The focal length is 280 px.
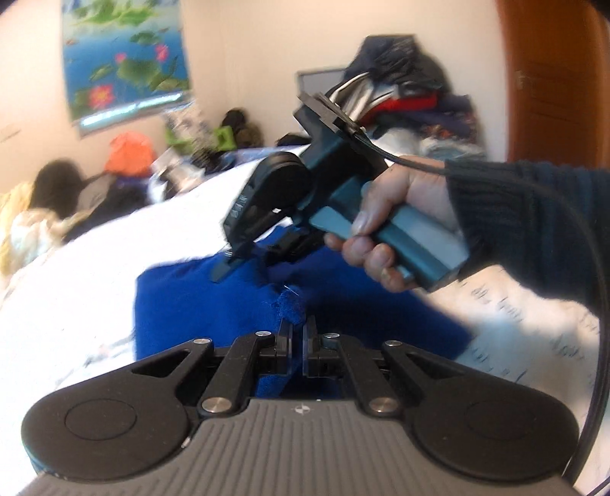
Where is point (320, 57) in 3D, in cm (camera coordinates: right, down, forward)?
(16.4, -166.7, 197.3)

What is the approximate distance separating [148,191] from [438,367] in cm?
93.5

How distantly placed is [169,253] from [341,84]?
1.750 meters

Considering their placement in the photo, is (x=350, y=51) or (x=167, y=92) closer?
(x=350, y=51)

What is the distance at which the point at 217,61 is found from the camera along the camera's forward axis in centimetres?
239.8

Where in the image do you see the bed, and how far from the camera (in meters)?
(95, 267), 0.446 meters

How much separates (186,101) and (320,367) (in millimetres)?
2872

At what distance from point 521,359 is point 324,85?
241.6 centimetres

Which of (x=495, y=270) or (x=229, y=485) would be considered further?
(x=495, y=270)

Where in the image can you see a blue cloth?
(198, 305)

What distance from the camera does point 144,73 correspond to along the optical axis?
1.816 meters

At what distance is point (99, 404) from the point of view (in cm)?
4.9

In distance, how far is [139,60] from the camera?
1.724m

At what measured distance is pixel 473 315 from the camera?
0.786 ft

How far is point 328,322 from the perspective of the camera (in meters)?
0.249

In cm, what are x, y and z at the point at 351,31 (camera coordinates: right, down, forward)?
(39.6, -175.5, 169.8)

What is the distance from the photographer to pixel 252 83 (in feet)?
8.196

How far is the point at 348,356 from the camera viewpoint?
8.6 centimetres

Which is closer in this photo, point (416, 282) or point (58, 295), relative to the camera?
point (416, 282)
